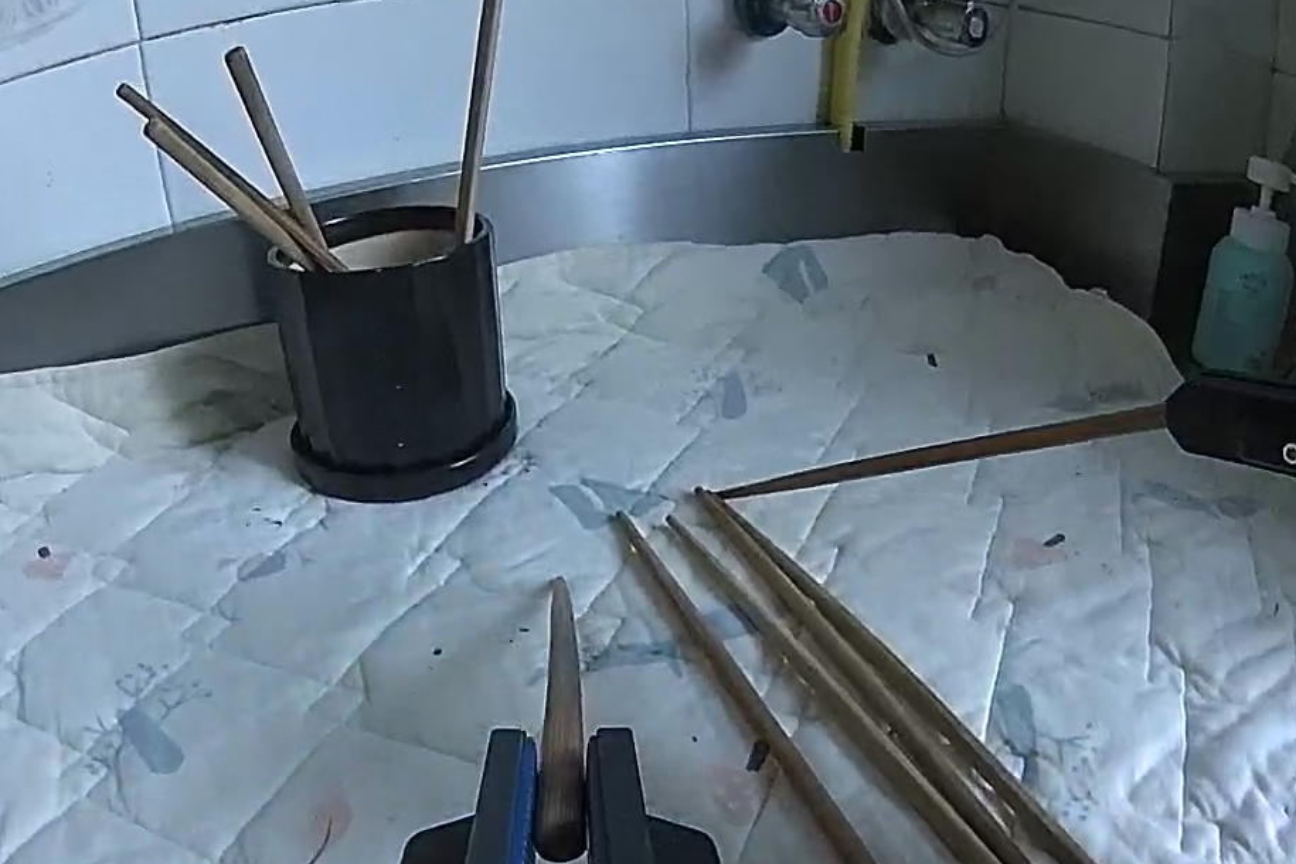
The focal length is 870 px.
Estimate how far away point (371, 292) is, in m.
0.340
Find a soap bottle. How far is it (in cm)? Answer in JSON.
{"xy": [1247, 285], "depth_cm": 44.5}
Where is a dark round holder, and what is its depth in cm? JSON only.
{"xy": [405, 407], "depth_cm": 37.4}
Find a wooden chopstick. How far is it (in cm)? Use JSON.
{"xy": [696, 631], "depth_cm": 30.7}
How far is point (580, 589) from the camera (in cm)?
33.3
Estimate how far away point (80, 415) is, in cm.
41.6
